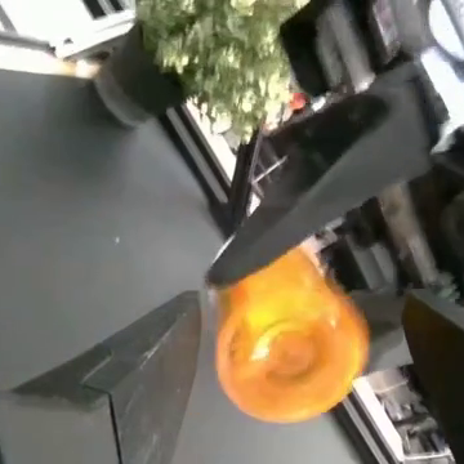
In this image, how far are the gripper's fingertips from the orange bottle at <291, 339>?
1.1 cm
